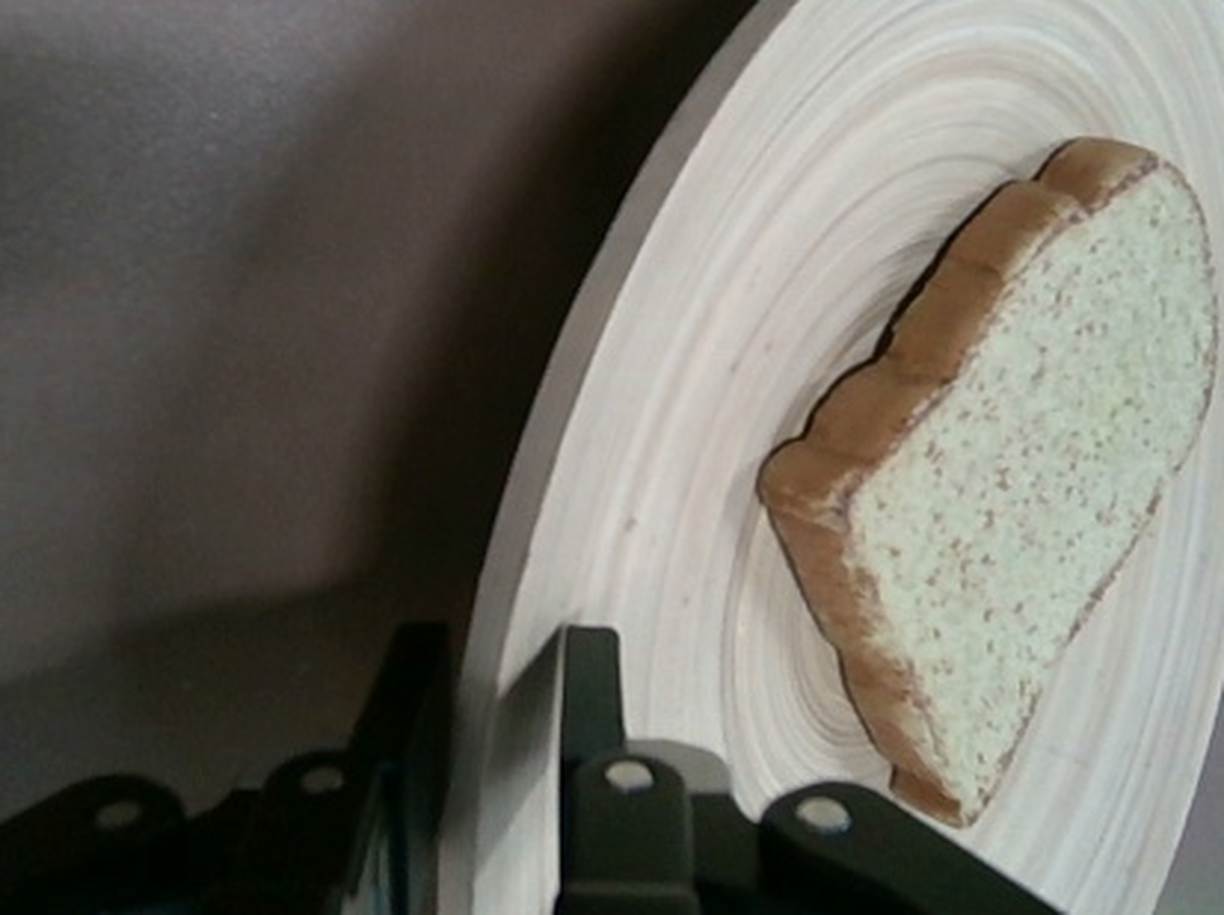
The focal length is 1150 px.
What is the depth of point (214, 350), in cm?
15.4
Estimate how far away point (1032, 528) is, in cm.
25.9
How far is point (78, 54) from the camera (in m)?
0.137
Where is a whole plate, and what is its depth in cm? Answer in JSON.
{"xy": [1015, 10], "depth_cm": 22.2}
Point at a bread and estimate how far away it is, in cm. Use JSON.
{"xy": [973, 481], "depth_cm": 23.7}
